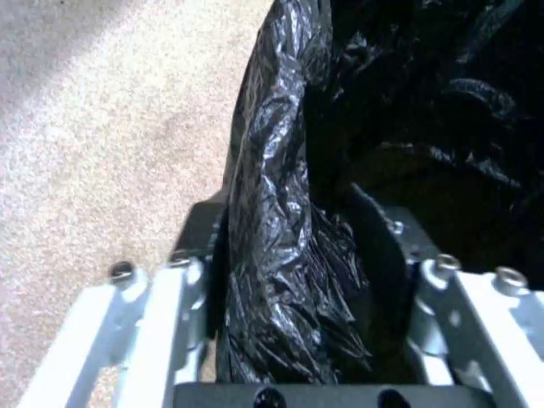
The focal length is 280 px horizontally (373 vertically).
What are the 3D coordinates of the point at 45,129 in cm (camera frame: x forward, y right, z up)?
(32.6, -27.0, 6.6)

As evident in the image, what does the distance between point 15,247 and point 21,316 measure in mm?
56

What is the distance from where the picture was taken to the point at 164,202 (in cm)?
34.2

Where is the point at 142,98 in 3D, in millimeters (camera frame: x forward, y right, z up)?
(371, -174, 106)

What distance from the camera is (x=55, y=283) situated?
0.287 meters

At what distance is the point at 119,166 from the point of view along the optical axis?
1.108 feet

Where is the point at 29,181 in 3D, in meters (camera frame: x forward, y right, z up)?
(0.307, -0.272, 0.018)

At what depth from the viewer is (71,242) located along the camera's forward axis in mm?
302

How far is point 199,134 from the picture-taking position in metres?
0.381

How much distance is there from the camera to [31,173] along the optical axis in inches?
12.21

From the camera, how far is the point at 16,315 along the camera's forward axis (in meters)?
0.275

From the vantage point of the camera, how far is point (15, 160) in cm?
31.0

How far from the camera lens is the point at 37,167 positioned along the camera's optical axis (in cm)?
31.3

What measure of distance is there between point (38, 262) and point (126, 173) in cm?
11.2
